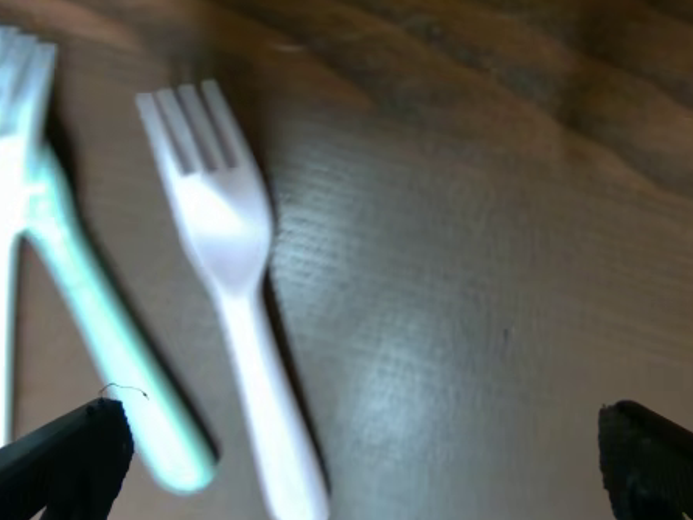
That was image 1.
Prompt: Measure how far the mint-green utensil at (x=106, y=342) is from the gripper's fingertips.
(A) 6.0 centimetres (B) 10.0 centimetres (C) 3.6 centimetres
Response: (B) 10.0 centimetres

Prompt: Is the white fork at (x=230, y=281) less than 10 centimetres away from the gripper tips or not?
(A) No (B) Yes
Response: (B) Yes

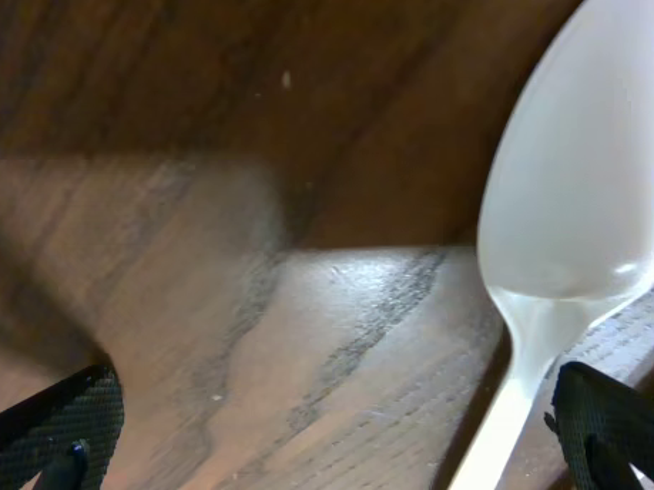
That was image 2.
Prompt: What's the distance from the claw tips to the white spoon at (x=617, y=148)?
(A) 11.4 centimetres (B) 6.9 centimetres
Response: (B) 6.9 centimetres

